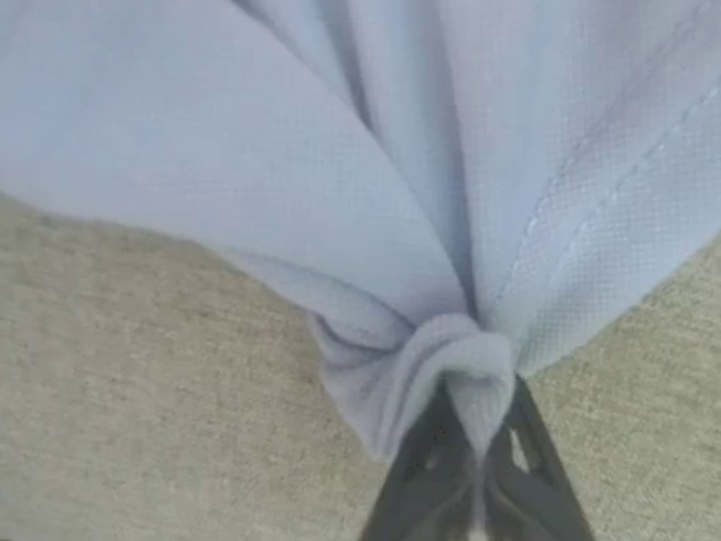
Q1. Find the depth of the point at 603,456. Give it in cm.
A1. 11.1cm

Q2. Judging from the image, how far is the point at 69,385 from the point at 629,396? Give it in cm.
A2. 10.3cm

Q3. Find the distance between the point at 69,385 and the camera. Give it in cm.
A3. 12.7cm

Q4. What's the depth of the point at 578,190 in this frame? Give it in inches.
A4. 3.6in

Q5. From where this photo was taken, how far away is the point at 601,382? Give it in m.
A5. 0.107m

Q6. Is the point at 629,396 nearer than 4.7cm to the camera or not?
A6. no

